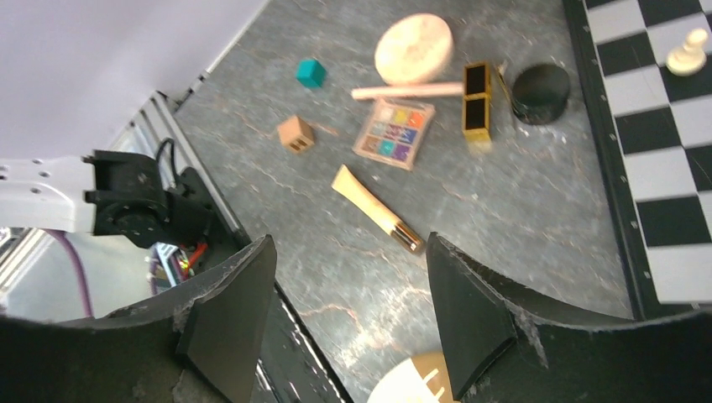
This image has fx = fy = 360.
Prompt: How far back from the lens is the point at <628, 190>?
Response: 0.266 m.

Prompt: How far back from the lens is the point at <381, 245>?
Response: 0.364 m.

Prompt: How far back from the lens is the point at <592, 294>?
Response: 0.274 m.

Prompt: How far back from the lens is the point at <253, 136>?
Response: 0.497 m.

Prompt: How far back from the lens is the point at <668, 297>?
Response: 0.239 m.

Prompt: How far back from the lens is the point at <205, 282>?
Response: 0.094 m.

